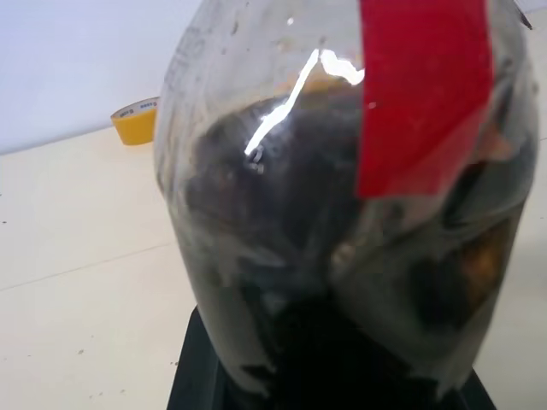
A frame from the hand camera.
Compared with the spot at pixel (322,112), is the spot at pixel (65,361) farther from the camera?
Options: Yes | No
Yes
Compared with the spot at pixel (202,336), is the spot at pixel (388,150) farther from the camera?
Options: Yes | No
Yes
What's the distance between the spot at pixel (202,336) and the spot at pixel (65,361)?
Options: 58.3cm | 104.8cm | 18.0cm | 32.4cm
18.0cm
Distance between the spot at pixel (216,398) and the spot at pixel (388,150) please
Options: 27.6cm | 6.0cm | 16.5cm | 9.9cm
9.9cm
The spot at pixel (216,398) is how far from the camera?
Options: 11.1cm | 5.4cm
5.4cm
